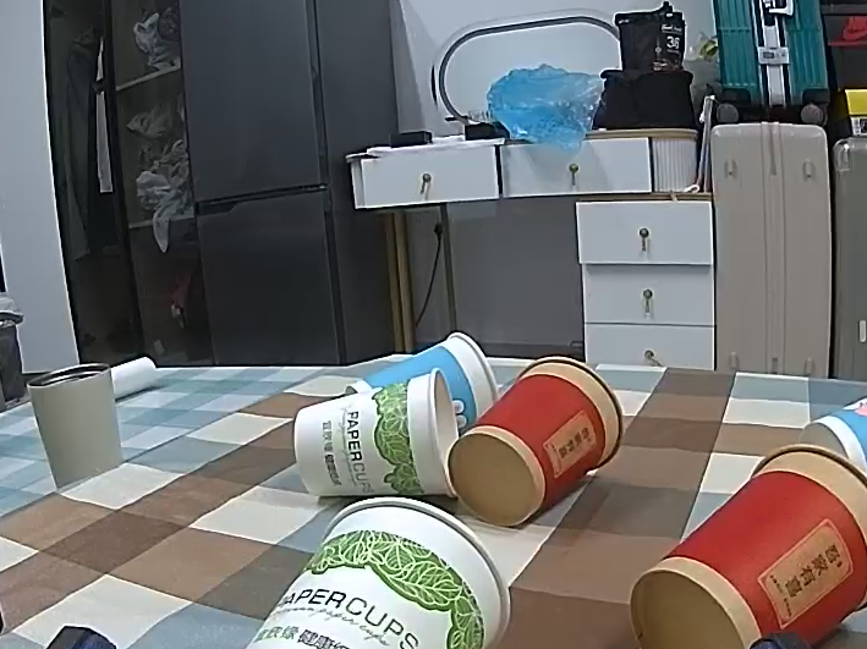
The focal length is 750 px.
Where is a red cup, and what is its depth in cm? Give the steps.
Pixel: (549, 428)
Opposite edges: (494, 403), (575, 484)
Size in the image = √((575 − 494)² + (484 − 403)²) = 115 px
True size ≈ 6.1 cm
Depth = focal length × true size / size in the image = 750 × 6.1 / 115 = 39.8 cm
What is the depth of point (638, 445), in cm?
47.5
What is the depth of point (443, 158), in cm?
203.2
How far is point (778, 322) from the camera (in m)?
1.759
